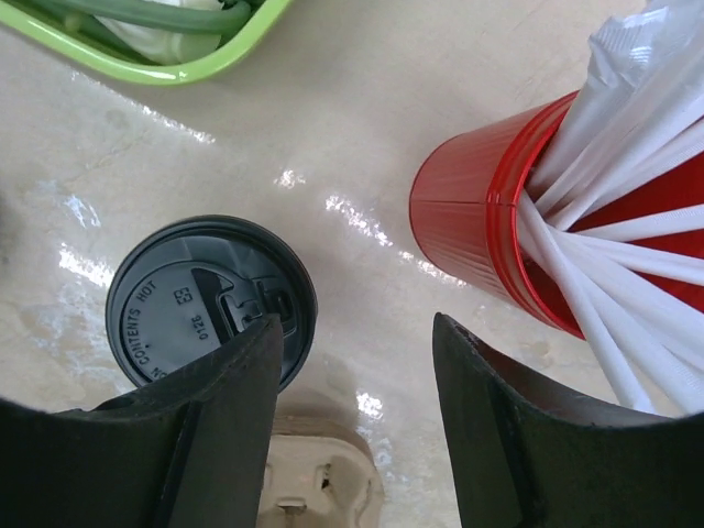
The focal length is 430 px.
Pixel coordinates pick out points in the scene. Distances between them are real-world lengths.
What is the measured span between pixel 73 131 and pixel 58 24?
9.2 cm

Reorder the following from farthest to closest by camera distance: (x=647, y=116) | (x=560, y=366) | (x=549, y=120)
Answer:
(x=560, y=366)
(x=549, y=120)
(x=647, y=116)

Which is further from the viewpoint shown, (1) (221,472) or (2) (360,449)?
(2) (360,449)

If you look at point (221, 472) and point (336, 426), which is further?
point (336, 426)

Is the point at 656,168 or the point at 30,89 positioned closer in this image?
the point at 656,168

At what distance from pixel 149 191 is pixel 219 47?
0.356 ft

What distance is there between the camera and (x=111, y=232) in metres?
0.281

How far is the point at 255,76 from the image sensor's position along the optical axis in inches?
10.94

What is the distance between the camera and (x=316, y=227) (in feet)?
0.979

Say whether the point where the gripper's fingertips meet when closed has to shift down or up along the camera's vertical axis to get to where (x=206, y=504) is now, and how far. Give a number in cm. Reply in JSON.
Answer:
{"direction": "down", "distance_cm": 2.4}

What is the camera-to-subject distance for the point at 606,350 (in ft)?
0.480

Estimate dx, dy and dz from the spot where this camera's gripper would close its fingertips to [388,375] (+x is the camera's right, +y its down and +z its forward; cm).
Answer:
(2.2, 6.0, 17.4)

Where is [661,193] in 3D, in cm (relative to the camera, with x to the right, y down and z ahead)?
(13.9, -3.6, 19.8)

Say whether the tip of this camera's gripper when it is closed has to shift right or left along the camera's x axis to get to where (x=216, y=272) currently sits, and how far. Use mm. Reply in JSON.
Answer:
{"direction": "left", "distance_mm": 56}

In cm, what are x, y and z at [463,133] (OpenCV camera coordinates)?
(6.9, -9.2, 29.0)

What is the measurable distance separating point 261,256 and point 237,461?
94 mm

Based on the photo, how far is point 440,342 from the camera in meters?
0.133

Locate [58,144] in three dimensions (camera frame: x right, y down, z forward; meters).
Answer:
(-0.190, -0.079, 0.269)

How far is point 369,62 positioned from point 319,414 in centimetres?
25.0

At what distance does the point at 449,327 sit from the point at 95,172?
0.259 metres

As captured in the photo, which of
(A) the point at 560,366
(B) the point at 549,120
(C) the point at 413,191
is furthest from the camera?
(A) the point at 560,366

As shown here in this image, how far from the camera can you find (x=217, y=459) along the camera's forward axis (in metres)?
0.081

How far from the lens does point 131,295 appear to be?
17.0 cm

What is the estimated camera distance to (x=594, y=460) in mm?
50

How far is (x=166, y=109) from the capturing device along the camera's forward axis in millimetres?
274

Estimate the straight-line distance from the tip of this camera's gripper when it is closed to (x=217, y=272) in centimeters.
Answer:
6.3

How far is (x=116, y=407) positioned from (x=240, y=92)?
252 millimetres
